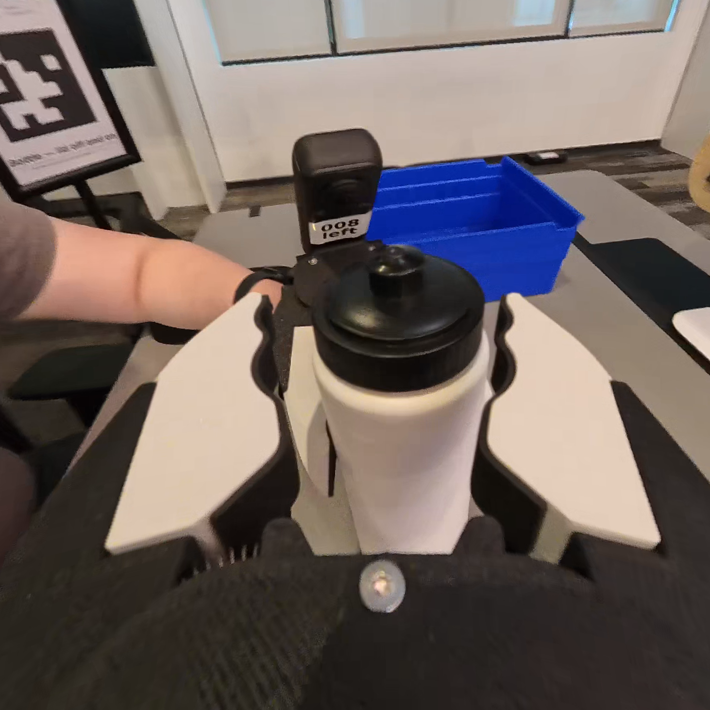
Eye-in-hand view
Q1. So how far away from us is the black-and-white marker sign @ (23, 84) in this picture?
A: 67.7 centimeters
B: 111.3 centimeters
A1. A

Q2. I need to know: is pixel (517, 59) nearer the camera than the grey table @ (593, 333) is?
A: Yes
B: No
A2. B

Q3. Which one is closer to the lens, the blue bin @ (472, 220) or pixel (497, 138), in this image?
A: pixel (497, 138)
B: the blue bin @ (472, 220)
A3. B

Q4. Identify the one closer to the camera: pixel (11, 378) or pixel (153, 526).
A: pixel (153, 526)
B: pixel (11, 378)
A4. A

Q5. Length of the straight line joining the blue bin @ (472, 220) and pixel (678, 414)?
A: 37.4 centimeters
B: 77.0 centimeters
A5. A

Q6. Find the distance between pixel (678, 414) and the camera.
A: 105.8 centimeters
B: 58.0 centimeters
C: 192.8 centimeters
D: 31.8 centimeters
A6. D

